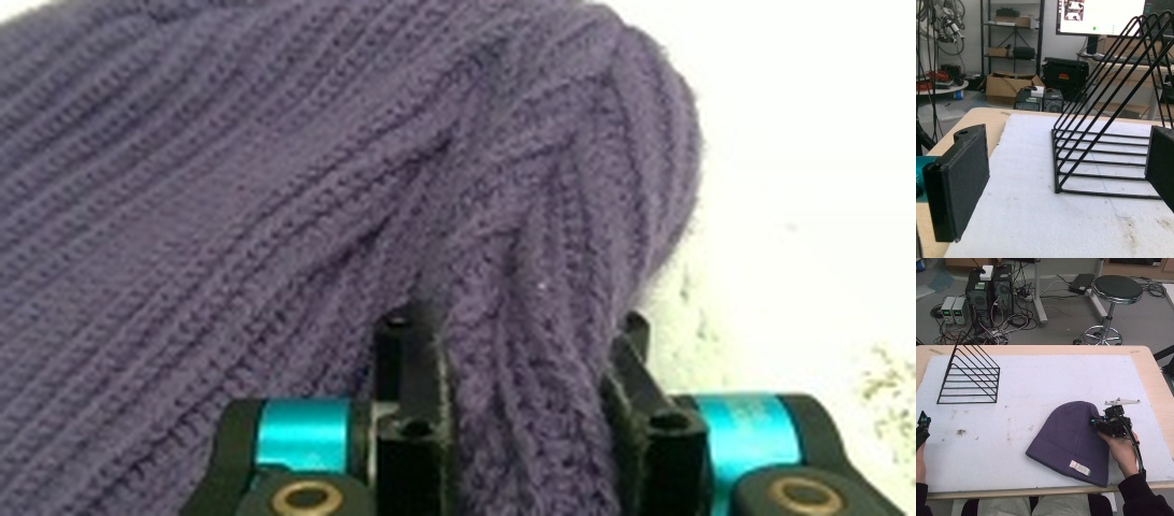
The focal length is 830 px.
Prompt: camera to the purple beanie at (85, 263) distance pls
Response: In camera coordinates, the purple beanie at (85, 263) has a depth of 12.1 centimeters.

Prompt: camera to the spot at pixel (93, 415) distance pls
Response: In camera coordinates, the spot at pixel (93, 415) has a depth of 10.0 centimeters.

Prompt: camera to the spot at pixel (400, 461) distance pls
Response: In camera coordinates, the spot at pixel (400, 461) has a depth of 7.7 centimeters.

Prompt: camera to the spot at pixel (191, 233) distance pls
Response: In camera coordinates, the spot at pixel (191, 233) has a depth of 12.2 centimeters.

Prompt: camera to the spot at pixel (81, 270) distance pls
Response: In camera coordinates, the spot at pixel (81, 270) has a depth of 12.0 centimeters.

